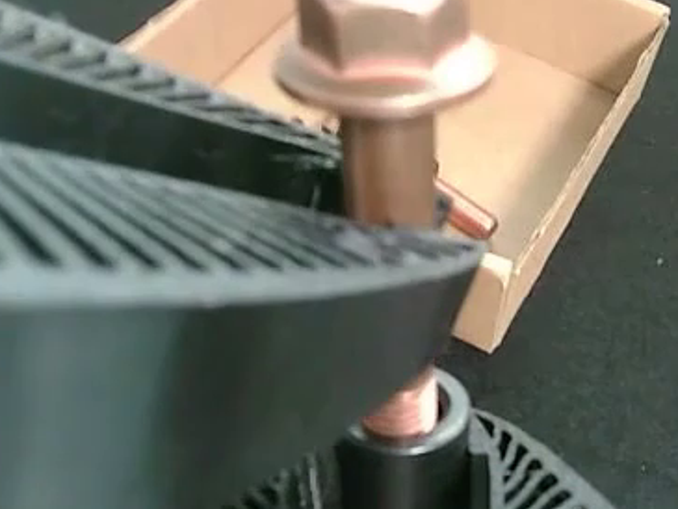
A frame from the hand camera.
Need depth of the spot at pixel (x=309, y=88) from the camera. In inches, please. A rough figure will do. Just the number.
3
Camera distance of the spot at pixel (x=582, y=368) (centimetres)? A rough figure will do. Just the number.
26
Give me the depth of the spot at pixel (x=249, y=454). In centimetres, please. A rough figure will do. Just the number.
6
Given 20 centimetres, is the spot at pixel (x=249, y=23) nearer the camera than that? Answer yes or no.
no
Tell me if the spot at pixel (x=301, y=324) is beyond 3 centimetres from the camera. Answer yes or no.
yes
